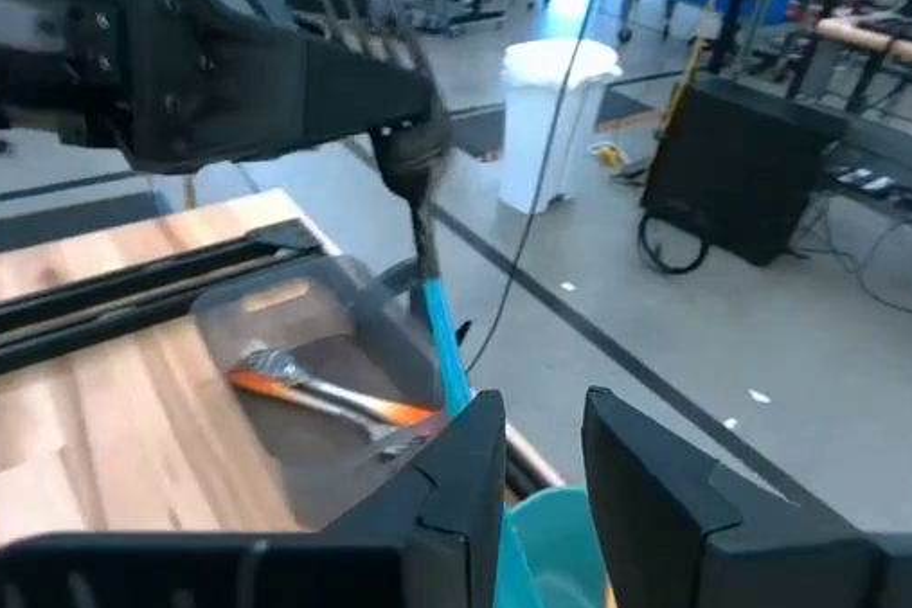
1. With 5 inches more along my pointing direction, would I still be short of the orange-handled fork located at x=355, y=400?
Yes
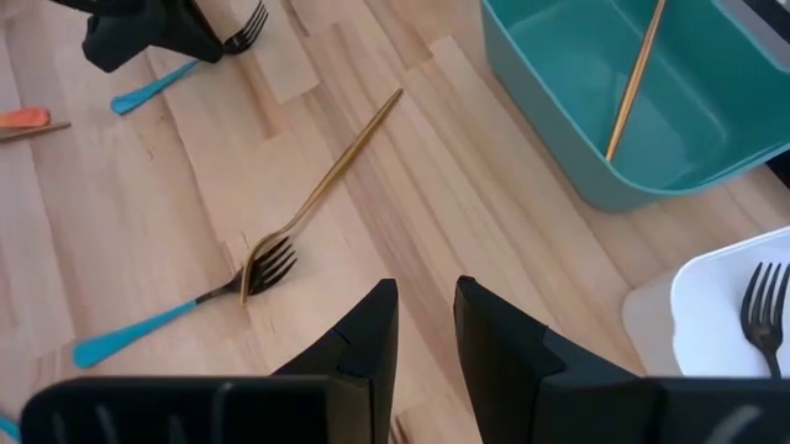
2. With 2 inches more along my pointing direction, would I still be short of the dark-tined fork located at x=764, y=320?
Yes
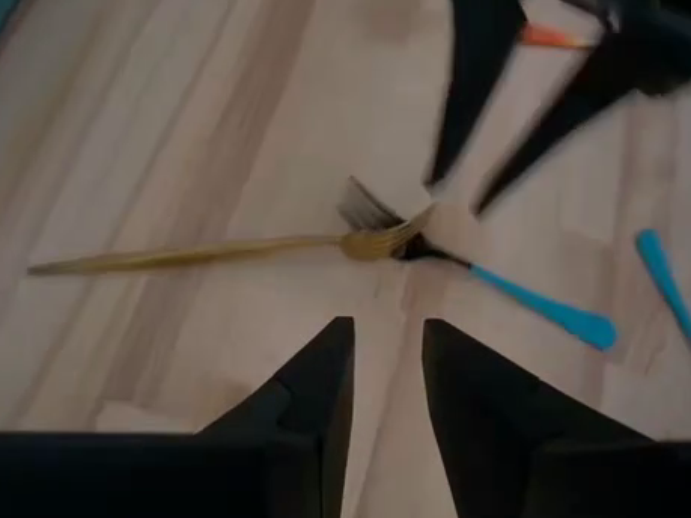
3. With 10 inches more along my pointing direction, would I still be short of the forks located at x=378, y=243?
No
